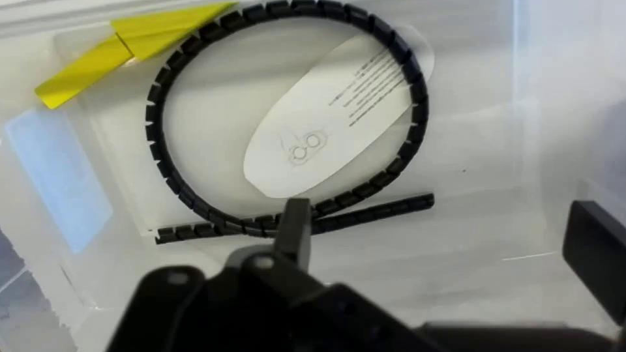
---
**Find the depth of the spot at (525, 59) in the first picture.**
Approx. 11.1 in.

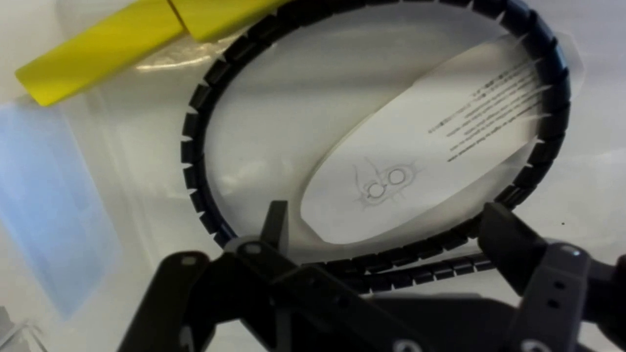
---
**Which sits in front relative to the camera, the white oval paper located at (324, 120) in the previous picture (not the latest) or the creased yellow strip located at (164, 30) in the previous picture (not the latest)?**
The creased yellow strip.

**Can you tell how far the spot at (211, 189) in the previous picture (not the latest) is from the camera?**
Approx. 13.3 in.

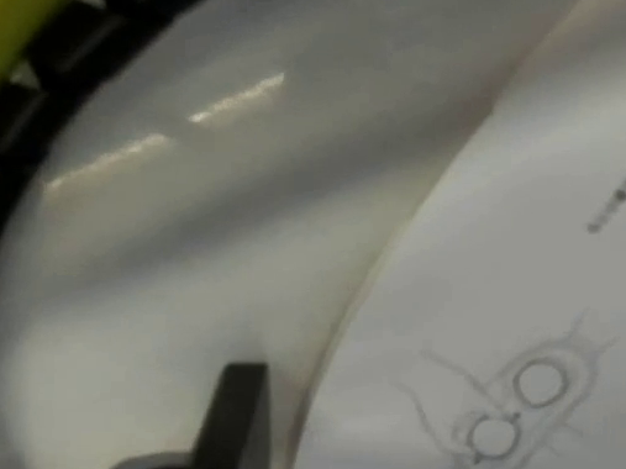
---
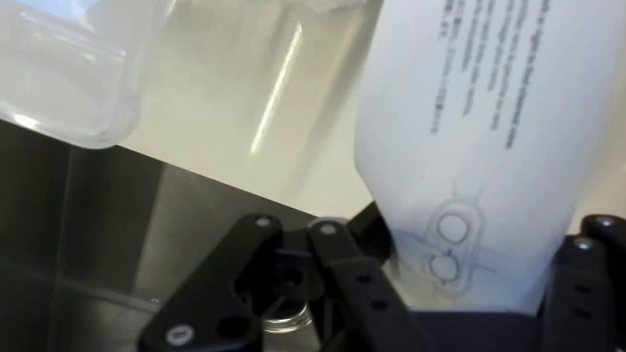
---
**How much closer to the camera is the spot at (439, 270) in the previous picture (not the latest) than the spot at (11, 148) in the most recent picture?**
8.4 in.

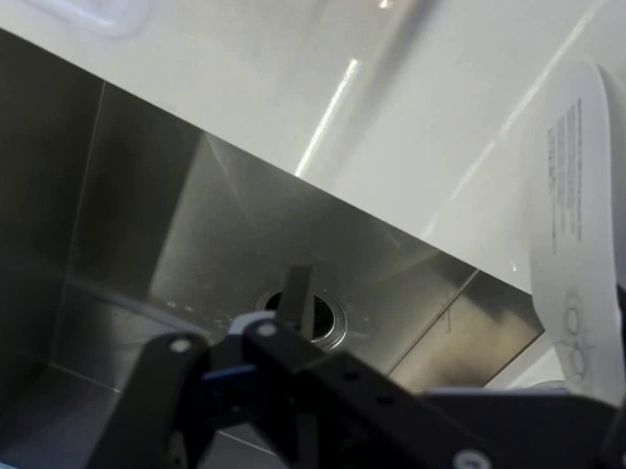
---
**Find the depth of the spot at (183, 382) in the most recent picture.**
Approx. 3.9 in.

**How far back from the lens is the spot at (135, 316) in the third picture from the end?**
Approx. 5.9 in.

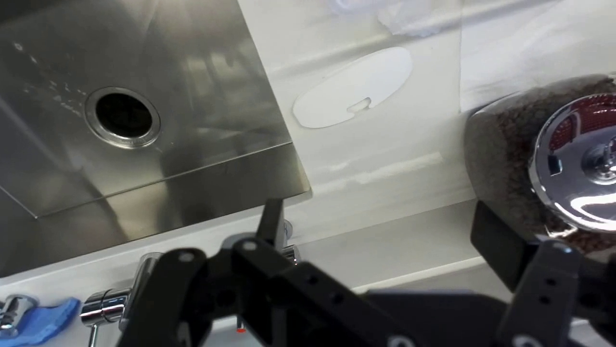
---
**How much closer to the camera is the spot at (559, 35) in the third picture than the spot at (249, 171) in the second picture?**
2.0 in.

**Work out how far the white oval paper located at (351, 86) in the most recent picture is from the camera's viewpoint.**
Approx. 16.2 in.

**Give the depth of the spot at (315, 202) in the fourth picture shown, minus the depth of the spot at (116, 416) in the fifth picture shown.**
8.1 in.

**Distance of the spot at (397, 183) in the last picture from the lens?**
Approx. 20.4 in.

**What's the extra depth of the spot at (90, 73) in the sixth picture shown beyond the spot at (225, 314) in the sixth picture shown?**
Approx. 16.6 in.

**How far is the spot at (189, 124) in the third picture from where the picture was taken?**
Approx. 5.5 in.

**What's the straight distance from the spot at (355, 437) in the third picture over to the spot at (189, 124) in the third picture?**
Approx. 2.3 in.

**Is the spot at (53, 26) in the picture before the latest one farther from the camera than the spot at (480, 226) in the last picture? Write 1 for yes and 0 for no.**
1

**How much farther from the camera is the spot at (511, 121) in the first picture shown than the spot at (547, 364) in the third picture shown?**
6.1 in.

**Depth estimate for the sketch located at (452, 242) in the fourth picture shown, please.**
Approx. 4.7 in.

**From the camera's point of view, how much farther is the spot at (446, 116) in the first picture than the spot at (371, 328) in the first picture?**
Approx. 8.5 in.

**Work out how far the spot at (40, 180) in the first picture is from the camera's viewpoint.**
Approx. 11.0 in.

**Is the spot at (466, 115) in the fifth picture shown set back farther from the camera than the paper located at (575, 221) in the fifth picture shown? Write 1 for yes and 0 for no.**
1

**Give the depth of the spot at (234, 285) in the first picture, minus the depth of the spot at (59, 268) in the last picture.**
-18.7 in.

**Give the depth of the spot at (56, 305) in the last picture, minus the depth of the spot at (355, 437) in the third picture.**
19.7 in.

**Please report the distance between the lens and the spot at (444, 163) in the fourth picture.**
Approx. 4.2 in.

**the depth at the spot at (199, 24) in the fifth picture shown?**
Approx. 10.0 in.

